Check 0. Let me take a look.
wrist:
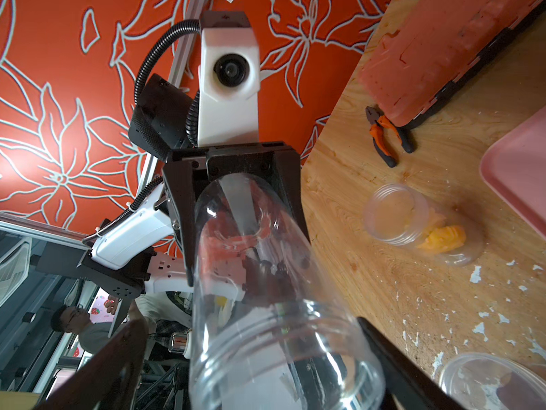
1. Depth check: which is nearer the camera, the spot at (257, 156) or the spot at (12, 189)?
the spot at (257, 156)
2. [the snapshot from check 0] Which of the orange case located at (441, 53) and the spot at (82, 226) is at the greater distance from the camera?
the spot at (82, 226)
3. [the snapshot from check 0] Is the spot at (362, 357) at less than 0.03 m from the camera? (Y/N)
N
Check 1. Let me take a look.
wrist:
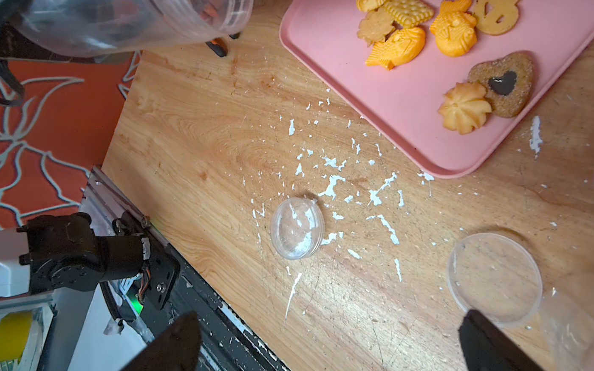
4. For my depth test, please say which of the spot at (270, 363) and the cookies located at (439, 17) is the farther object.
the spot at (270, 363)
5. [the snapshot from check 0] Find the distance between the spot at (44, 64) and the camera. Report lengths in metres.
0.470 m
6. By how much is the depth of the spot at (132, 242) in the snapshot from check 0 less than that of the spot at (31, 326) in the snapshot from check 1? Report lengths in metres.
0.372 m
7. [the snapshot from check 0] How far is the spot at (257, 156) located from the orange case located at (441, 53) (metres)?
0.350 m
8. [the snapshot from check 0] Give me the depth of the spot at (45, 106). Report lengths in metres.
0.504 m
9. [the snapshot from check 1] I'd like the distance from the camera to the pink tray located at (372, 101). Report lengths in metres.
0.297 m
